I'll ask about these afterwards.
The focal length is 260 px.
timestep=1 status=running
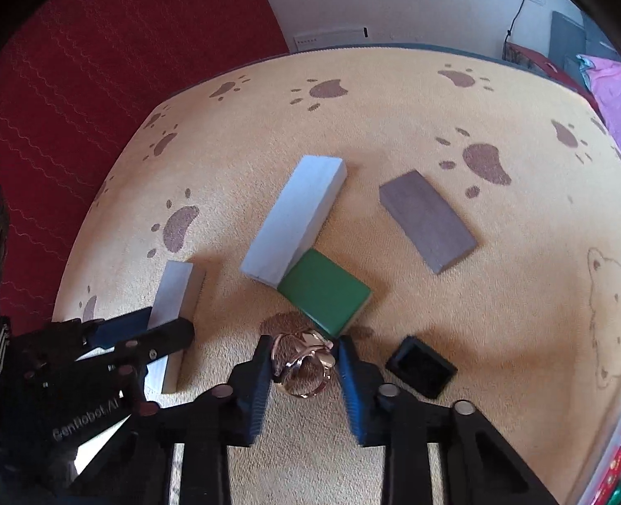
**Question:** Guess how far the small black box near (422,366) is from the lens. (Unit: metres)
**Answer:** 0.091m

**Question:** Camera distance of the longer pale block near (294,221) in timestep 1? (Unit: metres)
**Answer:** 0.146m

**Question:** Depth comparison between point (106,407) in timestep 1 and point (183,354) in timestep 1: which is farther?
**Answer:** Point (183,354) in timestep 1

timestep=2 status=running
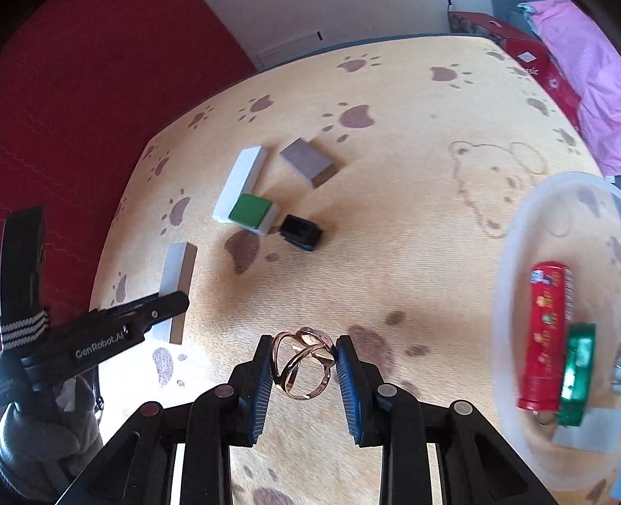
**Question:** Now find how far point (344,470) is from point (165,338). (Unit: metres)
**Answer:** 0.174m

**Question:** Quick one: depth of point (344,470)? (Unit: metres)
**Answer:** 0.127m

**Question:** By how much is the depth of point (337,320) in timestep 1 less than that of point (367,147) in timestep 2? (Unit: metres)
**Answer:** 0.111m

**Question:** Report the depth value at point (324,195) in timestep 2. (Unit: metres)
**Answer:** 0.219m

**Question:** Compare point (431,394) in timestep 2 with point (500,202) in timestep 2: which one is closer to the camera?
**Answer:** Point (431,394) in timestep 2

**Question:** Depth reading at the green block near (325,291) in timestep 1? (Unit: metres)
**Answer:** 0.120m

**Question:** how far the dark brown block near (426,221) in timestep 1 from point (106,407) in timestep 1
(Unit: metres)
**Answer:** 0.167m

